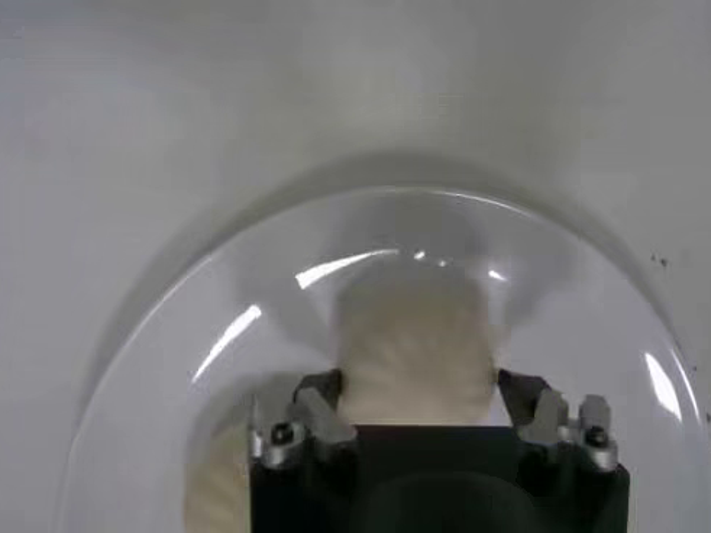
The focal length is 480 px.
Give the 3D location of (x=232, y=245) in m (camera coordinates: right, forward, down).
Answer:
(-0.054, 0.218, -0.009)

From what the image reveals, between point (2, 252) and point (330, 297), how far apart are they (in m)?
0.160

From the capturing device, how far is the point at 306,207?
22.0 cm

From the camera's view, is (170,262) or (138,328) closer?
(138,328)

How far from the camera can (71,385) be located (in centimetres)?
24.5

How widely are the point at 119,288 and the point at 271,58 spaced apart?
0.139 meters

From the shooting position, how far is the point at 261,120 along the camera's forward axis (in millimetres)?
249

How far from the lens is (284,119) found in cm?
24.9

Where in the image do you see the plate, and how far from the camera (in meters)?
(209, 326), 0.229 meters

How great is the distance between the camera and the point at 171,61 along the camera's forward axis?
24.8 centimetres

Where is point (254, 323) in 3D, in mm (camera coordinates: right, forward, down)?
(-48, 234, 28)

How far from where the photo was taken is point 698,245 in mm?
258

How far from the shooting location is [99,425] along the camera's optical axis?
22.4 centimetres

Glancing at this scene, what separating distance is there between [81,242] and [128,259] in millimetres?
23

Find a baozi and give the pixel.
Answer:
[414, 341]

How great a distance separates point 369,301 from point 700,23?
0.253 metres

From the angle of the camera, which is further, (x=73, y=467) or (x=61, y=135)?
(x=61, y=135)

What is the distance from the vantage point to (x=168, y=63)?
0.814ft
